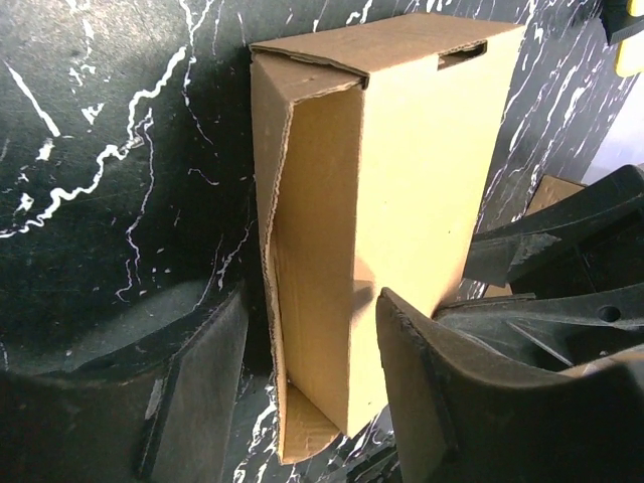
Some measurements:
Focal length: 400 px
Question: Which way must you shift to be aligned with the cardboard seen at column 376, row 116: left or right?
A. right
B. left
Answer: A. right

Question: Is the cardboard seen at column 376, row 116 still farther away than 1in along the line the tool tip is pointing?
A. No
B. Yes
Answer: A. No

